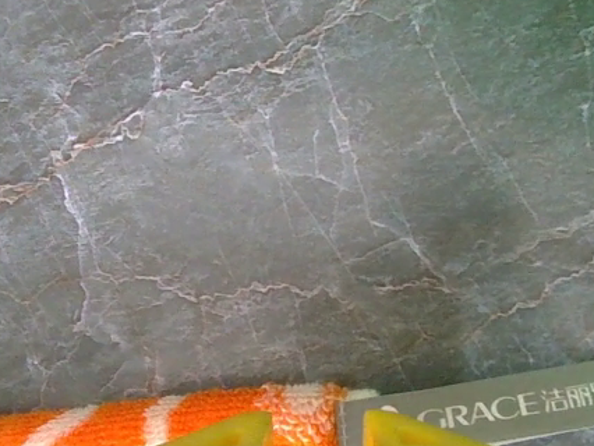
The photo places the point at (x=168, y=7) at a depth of thirteen centimetres.
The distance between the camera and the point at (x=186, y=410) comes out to thirteen centimetres.
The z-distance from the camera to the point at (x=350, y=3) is twelve centimetres.
